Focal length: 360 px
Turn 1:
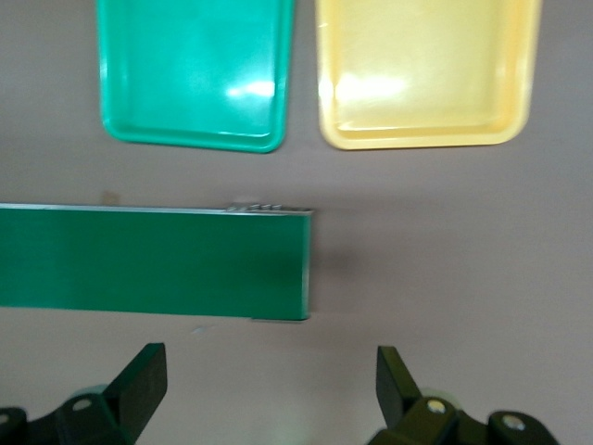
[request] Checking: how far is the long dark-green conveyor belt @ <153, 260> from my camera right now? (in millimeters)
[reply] 490
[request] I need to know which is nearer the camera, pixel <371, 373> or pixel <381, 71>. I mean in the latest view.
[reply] pixel <381, 71>
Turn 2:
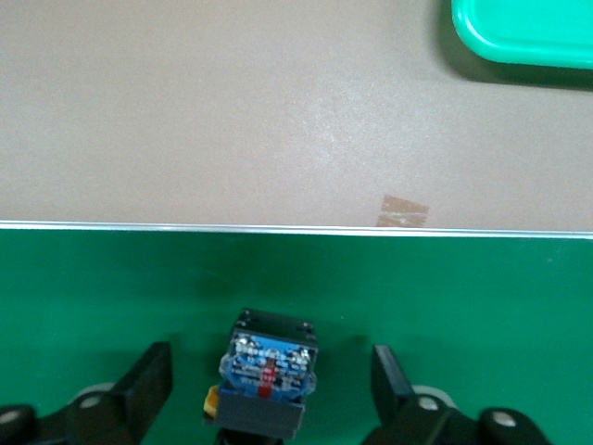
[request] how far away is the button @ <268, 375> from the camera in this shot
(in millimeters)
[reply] 135
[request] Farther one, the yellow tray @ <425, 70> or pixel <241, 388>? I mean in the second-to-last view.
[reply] pixel <241, 388>
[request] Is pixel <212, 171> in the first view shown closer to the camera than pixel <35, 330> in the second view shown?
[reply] No
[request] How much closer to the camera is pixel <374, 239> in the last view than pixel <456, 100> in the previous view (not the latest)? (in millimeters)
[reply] 332
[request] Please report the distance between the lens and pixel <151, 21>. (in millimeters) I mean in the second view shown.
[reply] 213
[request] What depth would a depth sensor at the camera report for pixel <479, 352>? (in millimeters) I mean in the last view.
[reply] 159
